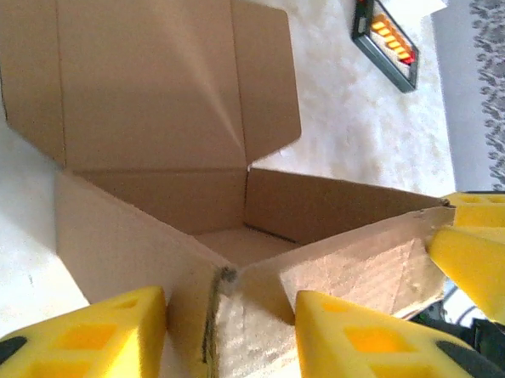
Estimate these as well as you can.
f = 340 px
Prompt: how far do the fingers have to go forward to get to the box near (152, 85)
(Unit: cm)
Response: about 17.1 cm

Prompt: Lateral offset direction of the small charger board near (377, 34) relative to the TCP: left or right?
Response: right

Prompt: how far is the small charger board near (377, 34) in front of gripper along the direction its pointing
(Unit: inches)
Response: about 15.2 in

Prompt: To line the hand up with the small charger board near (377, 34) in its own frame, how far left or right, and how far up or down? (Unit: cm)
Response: 18.5 cm right, then 5.8 cm up

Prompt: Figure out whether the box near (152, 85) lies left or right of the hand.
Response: left

